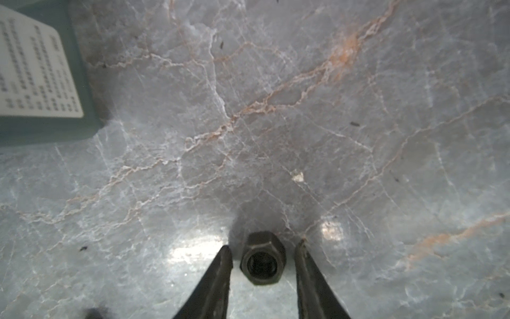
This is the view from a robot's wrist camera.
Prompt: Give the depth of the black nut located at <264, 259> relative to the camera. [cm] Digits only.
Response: 9.1

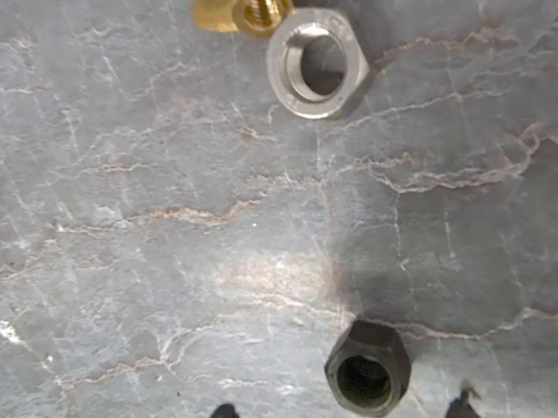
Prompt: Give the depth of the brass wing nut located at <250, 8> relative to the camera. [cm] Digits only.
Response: 10.3

